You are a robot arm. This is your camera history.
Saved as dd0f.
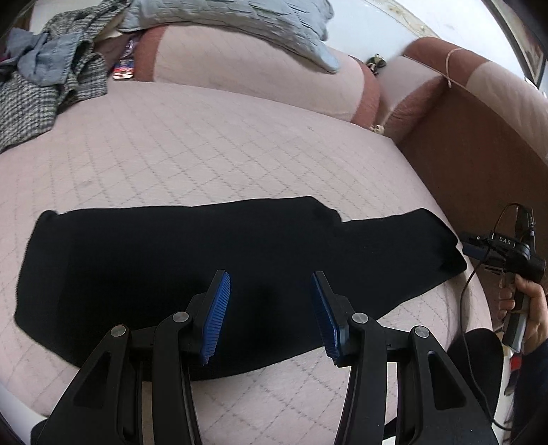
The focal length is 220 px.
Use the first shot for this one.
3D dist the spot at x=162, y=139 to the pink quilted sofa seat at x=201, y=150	6.5 centimetres.
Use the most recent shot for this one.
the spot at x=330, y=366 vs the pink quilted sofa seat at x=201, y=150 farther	The pink quilted sofa seat at x=201, y=150.
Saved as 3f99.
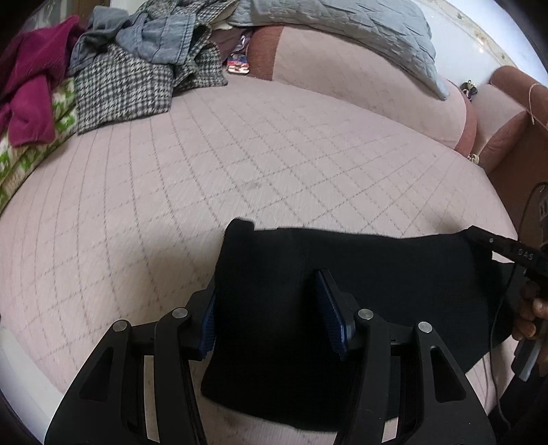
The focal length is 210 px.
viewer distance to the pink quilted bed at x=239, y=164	21.4 centimetres.
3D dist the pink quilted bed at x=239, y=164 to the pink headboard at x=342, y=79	45.2 centimetres.
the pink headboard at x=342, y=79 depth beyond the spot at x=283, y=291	32.7 centimetres.
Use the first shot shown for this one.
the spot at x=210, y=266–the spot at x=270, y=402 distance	11.5 centimetres.
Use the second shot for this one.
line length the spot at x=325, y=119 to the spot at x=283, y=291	31.6 centimetres.
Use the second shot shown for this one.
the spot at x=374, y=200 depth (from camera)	21.2 centimetres.
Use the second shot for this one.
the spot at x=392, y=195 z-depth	22.4 centimetres.
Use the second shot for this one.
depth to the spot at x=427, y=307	12.0 centimetres.
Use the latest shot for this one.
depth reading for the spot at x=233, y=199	18.3 centimetres.
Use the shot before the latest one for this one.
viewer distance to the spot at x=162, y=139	26.7 centimetres.
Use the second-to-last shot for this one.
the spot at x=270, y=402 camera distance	11.8 centimetres.
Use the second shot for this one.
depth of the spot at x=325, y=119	32.6 centimetres.
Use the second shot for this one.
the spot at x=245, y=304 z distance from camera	10.7 centimetres.
